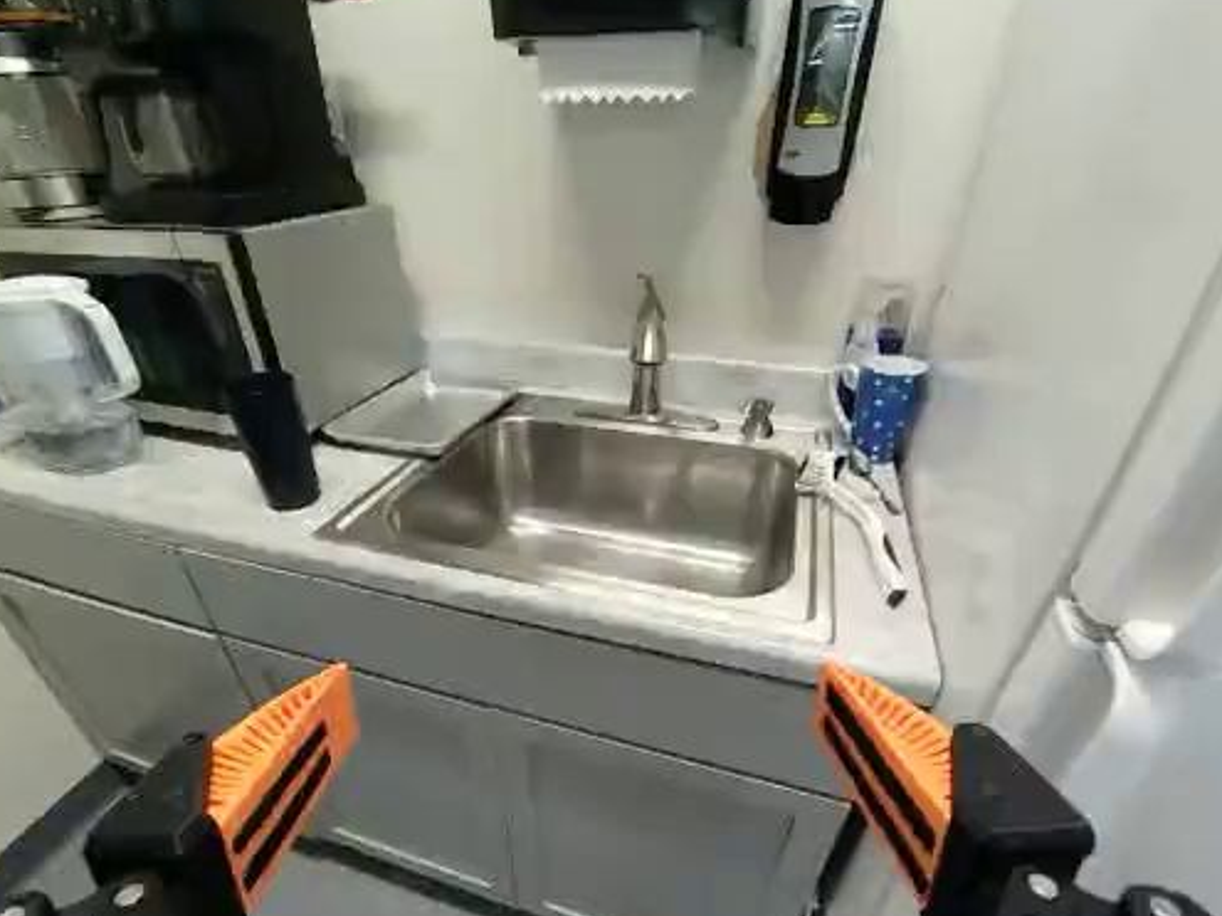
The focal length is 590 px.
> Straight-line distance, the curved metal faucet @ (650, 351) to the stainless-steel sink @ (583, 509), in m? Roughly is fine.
Estimated: 0.31 meters.
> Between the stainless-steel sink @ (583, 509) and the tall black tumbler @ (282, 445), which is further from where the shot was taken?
Probably the stainless-steel sink.
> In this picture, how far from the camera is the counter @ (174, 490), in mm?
Estimated at 871 millimeters.
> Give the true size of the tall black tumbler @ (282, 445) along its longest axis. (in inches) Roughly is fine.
Estimated 7 inches.
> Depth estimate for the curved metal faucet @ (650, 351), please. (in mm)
Estimated at 976 millimeters.
